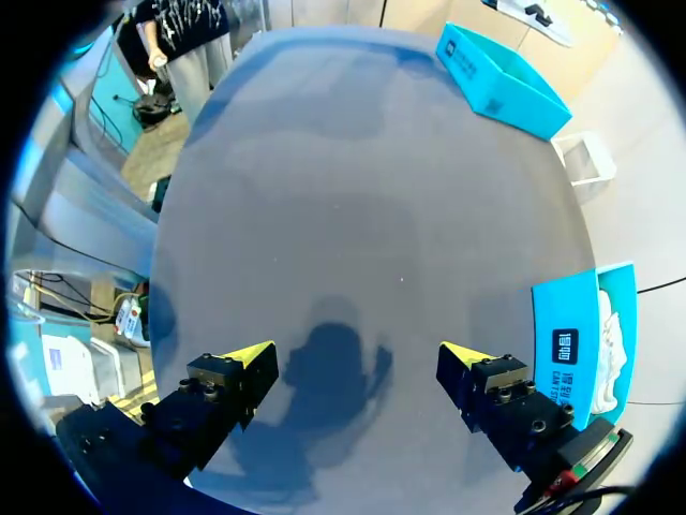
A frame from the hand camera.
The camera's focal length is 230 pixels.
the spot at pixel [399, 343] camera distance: 11 inches.
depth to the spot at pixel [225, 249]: 11 inches.
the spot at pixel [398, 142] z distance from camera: 13 inches.
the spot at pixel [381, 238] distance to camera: 12 inches.
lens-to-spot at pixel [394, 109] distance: 14 inches.
